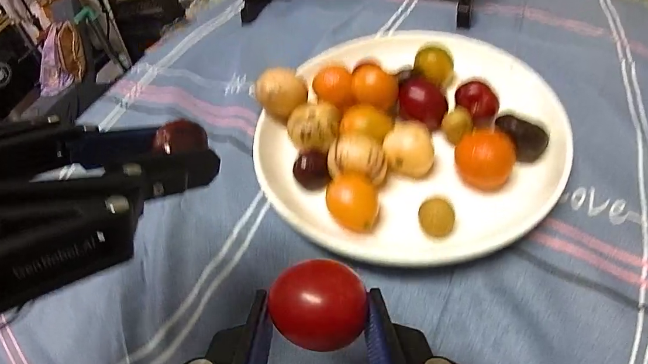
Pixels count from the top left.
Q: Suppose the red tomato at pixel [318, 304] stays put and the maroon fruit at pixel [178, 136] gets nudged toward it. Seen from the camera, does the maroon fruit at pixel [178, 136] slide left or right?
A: Right.
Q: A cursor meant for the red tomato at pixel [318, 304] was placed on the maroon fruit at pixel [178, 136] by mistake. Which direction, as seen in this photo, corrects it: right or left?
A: Right.
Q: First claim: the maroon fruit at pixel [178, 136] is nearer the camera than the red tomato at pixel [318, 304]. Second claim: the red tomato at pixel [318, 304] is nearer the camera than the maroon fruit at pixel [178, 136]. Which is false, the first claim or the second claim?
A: The first claim.
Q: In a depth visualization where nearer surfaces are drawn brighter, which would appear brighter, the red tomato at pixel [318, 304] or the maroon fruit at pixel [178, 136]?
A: The red tomato.
